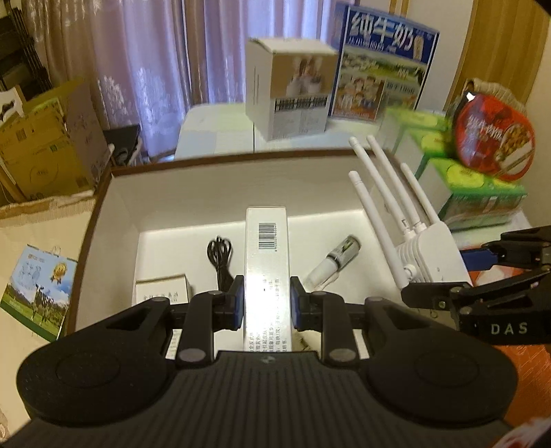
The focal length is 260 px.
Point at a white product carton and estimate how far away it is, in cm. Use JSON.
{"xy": [293, 90], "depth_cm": 41.2}
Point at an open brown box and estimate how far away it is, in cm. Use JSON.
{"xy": [103, 193], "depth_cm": 23.4}
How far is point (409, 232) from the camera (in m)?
0.171
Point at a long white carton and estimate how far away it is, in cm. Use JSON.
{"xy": [266, 262], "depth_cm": 14.4}
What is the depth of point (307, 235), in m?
0.346
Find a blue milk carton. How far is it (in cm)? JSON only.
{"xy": [382, 65], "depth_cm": 44.7}
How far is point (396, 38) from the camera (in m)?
0.390
